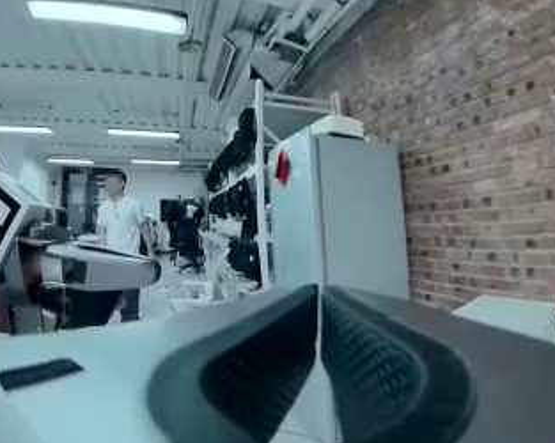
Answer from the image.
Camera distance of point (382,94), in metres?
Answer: 1.42 m.
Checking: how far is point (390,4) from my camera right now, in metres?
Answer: 1.22 m.
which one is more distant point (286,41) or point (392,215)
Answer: Point (286,41).
